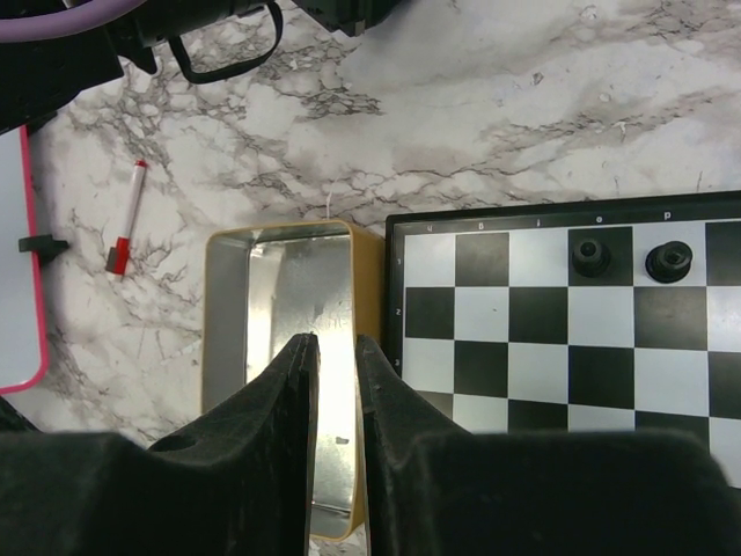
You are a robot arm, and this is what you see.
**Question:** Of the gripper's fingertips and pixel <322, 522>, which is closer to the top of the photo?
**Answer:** The gripper's fingertips are nearer the top of the photo than pixel <322, 522>.

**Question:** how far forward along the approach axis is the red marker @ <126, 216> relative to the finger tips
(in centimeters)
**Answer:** 25.8 cm ahead.

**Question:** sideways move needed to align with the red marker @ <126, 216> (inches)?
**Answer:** Probably 7.9 in left.

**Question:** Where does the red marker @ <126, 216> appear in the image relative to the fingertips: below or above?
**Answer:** In the image, the red marker @ <126, 216> is above the fingertips.

